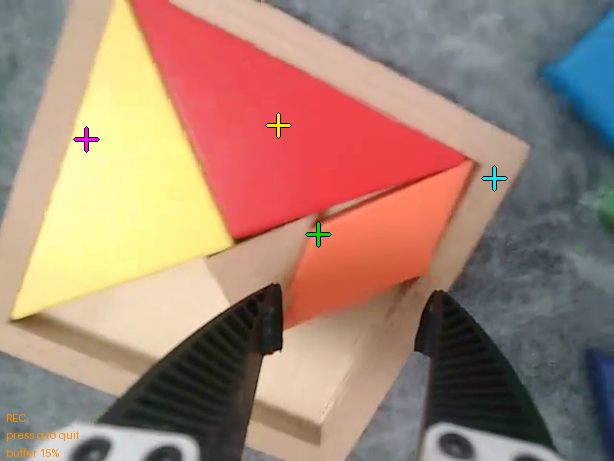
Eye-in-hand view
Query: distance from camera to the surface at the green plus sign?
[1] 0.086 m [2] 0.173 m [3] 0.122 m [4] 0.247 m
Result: [3] 0.122 m
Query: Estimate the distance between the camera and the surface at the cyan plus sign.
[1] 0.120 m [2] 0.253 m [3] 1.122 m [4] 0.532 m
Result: [1] 0.120 m
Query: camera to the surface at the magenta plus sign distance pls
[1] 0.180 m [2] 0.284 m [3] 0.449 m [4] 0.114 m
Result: [4] 0.114 m
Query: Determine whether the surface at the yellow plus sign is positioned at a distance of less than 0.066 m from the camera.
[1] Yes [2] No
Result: [2] No
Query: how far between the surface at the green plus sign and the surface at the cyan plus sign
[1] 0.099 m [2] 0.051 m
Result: [2] 0.051 m
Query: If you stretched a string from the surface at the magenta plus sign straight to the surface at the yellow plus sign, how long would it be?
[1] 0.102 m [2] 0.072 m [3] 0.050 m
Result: [3] 0.050 m
